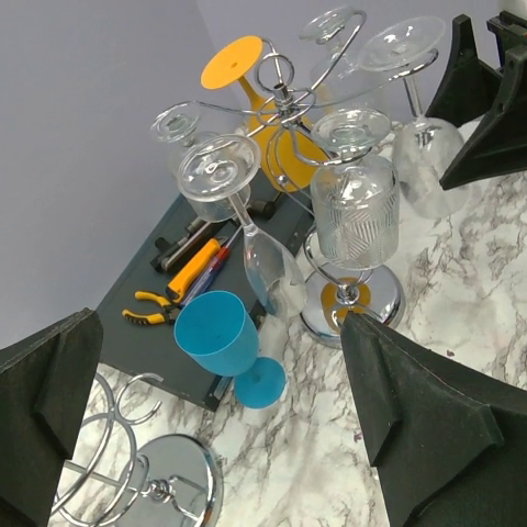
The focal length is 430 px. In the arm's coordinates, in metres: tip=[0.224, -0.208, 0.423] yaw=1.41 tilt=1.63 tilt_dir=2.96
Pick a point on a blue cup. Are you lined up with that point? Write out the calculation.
Blue cup: pixel (215, 329)
Spot straight below the gripper: below the image
Offset right in the image ≈ -0.136 m
Offset up in the image ≈ 0.219 m
Image right, in the arm's axes = (cos(yaw), sin(yaw)) = (cos(1.41), sin(1.41)) = (0.160, 0.987)
Image up, in the arm's axes = (-sin(yaw), cos(yaw)) = (-0.987, 0.160)
Move = offset right × image right + offset up × image up = -0.136 × (0.160, 0.987) + 0.219 × (-0.987, 0.160) = (-0.238, -0.099) m
New position = tip + move = (0.224, -0.208) + (-0.238, -0.099) = (-0.014, -0.307) m
Length of the move = √((-0.238)² + (-0.099)²) = 0.258 m
Lined up (within 0.02 m)? 0.258 ≥ 0.02, so no
